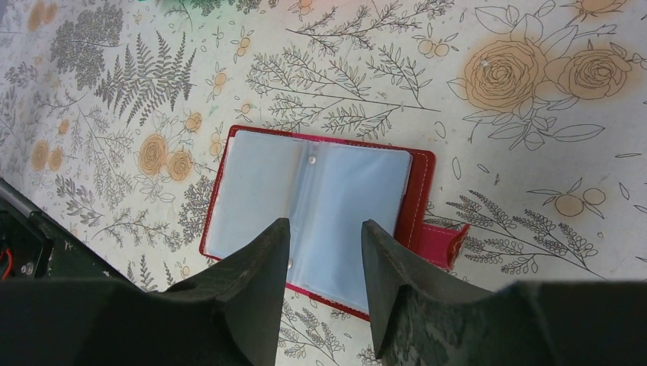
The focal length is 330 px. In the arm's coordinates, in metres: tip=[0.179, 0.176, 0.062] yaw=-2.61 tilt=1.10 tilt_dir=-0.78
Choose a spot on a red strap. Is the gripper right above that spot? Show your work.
Red strap: at (441, 240)
Spot straight below the gripper: (371, 230)
Offset right in the image ~ 0.042 m
Offset up in the image ~ -0.006 m
Image right, in the arm's axes = (cos(yaw), sin(yaw)) = (cos(-2.61), sin(-2.61)) = (-0.862, -0.507)
Image up, in the arm's axes = (-sin(yaw), cos(yaw)) = (0.507, -0.862)
Move = offset right * image right + offset up * image up = 0.042 * (-0.862, -0.507) + (-0.006) * (0.507, -0.862) = (-0.039, -0.016) m
Goal = tip + move = (0.179, 0.176) + (-0.039, -0.016) = (0.140, 0.160) m
Distance to move = sqrt((-0.039)**2 + (-0.016)**2) = 0.042 m
Lined up (within 0.02 m)? 0.042 >= 0.02, so no
